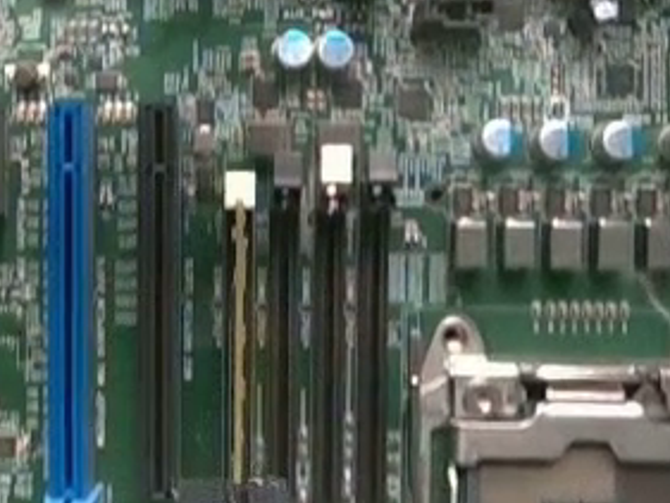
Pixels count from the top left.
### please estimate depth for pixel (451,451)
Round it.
Along the camera's viewing axis, pixel (451,451) is 9 inches out.

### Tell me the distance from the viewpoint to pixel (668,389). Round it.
The distance from the camera to pixel (668,389) is 9 inches.

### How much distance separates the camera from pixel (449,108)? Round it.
Along the camera's viewing axis, pixel (449,108) is 9 inches out.

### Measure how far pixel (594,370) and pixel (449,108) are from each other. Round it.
The distance of pixel (594,370) from pixel (449,108) is about 3 inches.

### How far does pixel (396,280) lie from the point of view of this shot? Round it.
In this image, the depth of pixel (396,280) is roughly 9 inches.

